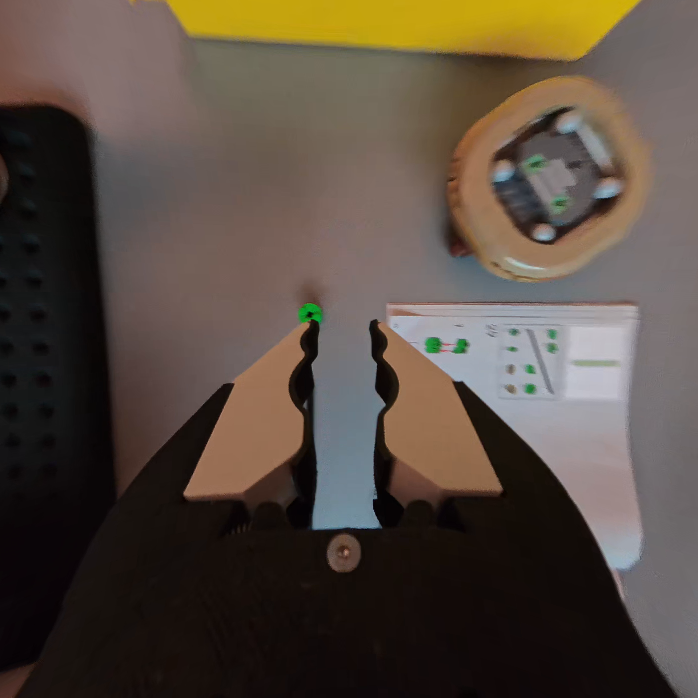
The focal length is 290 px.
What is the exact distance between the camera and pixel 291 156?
0.20m

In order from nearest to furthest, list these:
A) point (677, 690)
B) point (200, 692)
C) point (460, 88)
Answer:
point (200, 692), point (460, 88), point (677, 690)

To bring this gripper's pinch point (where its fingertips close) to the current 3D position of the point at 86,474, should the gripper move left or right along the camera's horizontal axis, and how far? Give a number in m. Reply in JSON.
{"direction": "left", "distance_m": 0.184}

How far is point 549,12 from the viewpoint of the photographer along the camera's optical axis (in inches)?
6.48

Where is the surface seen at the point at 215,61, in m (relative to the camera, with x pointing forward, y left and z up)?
(0.200, 0.092, 0.196)

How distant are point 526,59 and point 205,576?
12.23 inches

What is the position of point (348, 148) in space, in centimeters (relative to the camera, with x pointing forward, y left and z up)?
(20.4, 0.0, 13.9)

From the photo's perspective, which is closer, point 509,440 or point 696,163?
point 509,440

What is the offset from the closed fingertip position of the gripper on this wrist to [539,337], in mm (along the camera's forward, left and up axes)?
(58, -139, -5)

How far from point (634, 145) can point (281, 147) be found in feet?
0.67

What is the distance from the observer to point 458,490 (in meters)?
0.06

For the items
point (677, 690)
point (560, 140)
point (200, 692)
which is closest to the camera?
point (200, 692)

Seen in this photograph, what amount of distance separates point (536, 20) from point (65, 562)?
46.1 cm

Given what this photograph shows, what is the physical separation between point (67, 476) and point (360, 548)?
0.25 meters

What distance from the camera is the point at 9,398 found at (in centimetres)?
19.8

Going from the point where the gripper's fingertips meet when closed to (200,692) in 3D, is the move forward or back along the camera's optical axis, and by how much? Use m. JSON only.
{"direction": "back", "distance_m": 0.116}

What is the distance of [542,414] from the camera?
0.21 m

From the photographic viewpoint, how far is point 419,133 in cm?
20.2

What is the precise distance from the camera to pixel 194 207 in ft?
0.68

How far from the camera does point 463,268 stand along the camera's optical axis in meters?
0.21

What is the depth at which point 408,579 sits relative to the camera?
47 millimetres

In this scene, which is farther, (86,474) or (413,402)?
(86,474)

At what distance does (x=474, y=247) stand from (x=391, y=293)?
0.06m

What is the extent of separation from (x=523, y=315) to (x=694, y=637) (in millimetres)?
283

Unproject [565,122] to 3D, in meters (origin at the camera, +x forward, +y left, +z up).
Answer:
(0.150, -0.111, 0.116)

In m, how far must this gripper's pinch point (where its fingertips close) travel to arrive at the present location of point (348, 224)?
0.09

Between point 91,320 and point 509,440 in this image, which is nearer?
point 509,440
